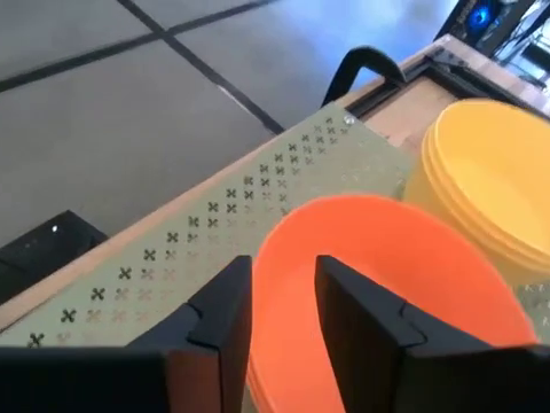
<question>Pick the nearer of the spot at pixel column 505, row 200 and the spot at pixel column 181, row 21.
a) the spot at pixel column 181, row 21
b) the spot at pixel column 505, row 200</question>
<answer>b</answer>
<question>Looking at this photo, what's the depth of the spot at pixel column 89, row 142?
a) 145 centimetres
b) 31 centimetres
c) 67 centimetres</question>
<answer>a</answer>
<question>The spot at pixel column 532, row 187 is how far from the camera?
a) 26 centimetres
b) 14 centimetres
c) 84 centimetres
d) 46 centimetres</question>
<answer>a</answer>
